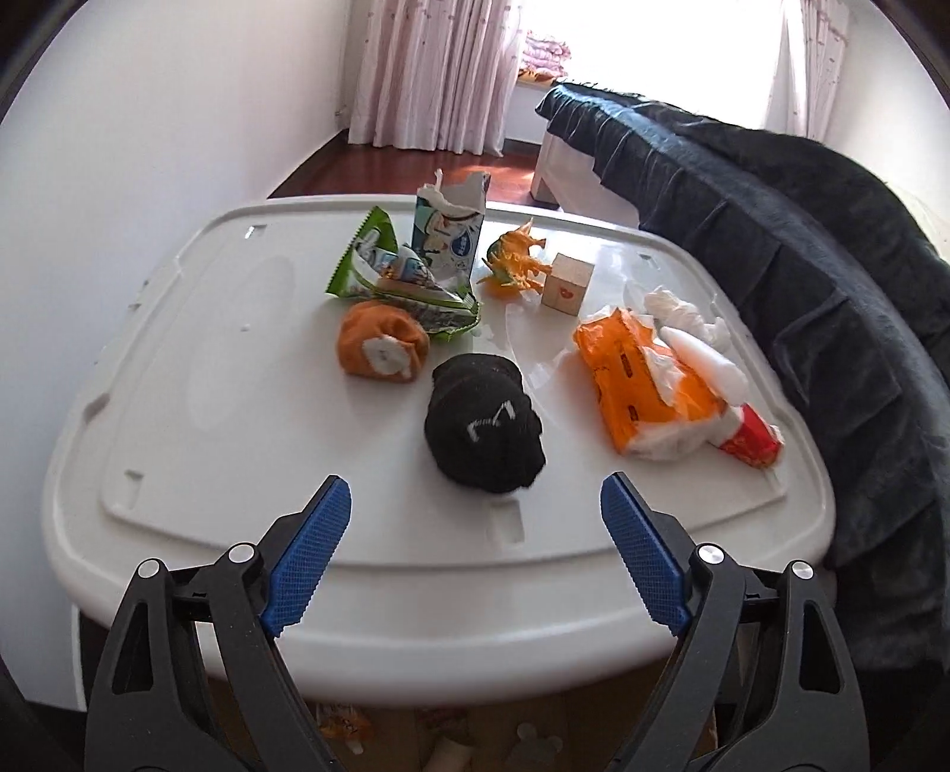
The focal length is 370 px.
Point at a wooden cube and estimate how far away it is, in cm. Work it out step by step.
Position in the image: (565, 285)
Edge pixels: (546, 277), (585, 291)
Apparent size = √((585 - 546)² + (291 - 277)²) = 41 px
Actual size ≈ 3.3 cm
Distance from the camera = focal length × actual size / apparent size = 370 × 3.3 / 41 = 29.8 cm
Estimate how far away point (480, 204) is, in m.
0.25
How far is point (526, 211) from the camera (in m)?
0.39
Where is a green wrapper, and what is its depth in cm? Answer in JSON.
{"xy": [377, 269], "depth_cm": 22.4}
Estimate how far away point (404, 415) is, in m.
0.21
